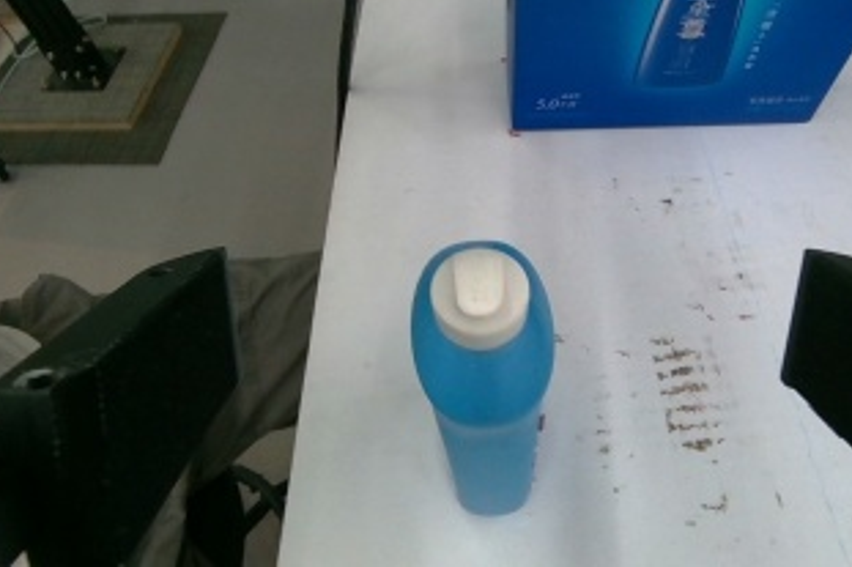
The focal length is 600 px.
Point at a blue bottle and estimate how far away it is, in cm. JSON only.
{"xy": [480, 313], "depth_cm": 18.0}
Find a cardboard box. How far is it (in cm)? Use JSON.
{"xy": [691, 15], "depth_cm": 40.2}
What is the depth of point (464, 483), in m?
0.282
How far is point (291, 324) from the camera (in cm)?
55.2
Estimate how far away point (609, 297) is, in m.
0.404
